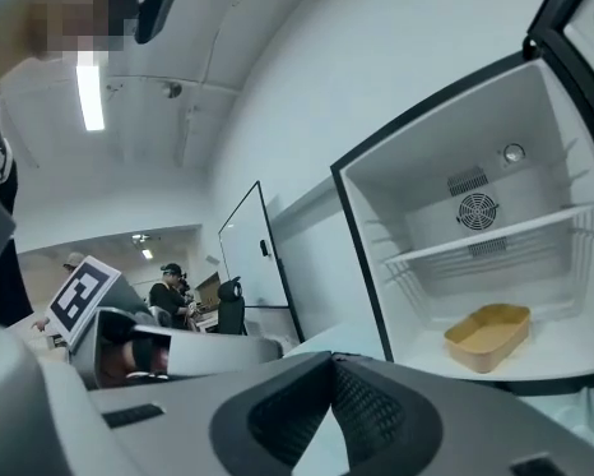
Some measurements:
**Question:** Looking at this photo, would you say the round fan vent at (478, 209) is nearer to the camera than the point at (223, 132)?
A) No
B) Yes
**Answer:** B

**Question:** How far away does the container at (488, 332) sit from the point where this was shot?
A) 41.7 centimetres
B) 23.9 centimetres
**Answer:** B

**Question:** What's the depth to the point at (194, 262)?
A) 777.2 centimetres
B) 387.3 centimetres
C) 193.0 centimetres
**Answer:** B

